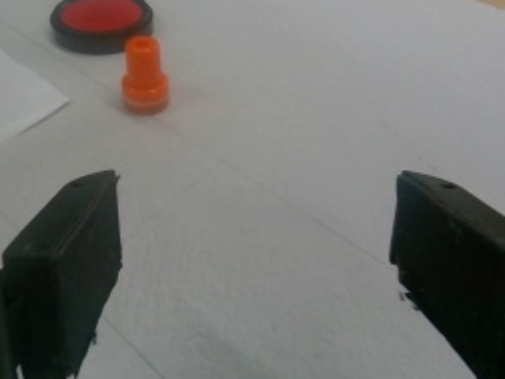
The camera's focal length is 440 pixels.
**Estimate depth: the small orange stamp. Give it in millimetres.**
229 mm

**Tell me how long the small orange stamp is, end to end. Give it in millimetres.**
42 mm

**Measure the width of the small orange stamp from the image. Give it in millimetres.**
23 mm

